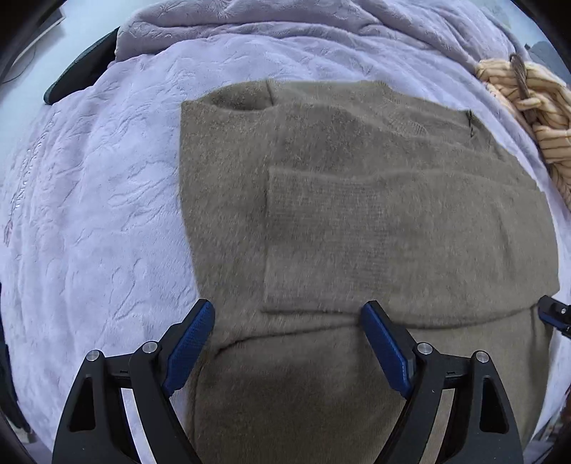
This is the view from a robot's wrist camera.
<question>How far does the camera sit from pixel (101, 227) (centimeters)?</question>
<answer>12.1 cm</answer>
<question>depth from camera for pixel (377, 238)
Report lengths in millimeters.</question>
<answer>119 mm</answer>
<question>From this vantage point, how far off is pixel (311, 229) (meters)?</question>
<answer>0.118 m</answer>
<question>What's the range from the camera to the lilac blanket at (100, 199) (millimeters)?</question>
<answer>127 mm</answer>
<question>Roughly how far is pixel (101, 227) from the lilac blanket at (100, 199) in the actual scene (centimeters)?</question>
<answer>2.5 cm</answer>
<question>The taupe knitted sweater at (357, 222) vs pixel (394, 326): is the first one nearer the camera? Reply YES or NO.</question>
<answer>NO</answer>
